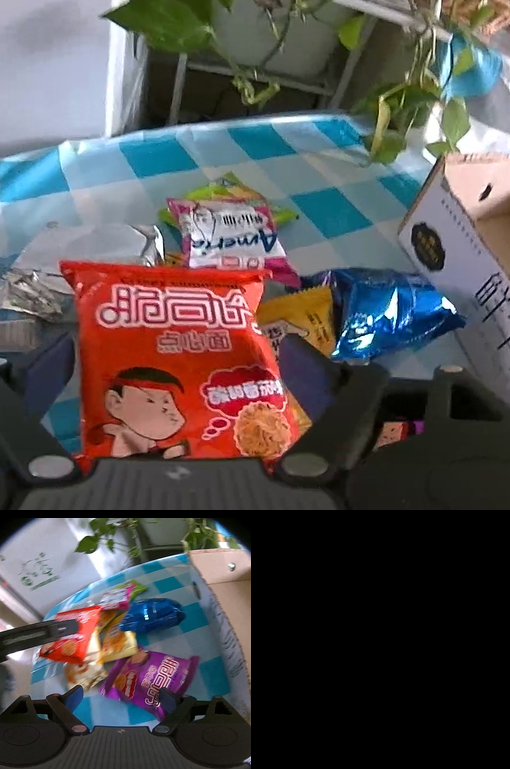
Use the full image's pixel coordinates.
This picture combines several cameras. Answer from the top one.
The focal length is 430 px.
Point x=364, y=306 sits 9 in from the camera.
Looking at the tabletop @ x=125, y=174 and point x=405, y=390, the one further back is the tabletop @ x=125, y=174.
Between the tabletop @ x=125, y=174 and point x=405, y=390, the distance is 12 in.
The estimated distance from point x=263, y=425 to point x=39, y=190 is 10 in.
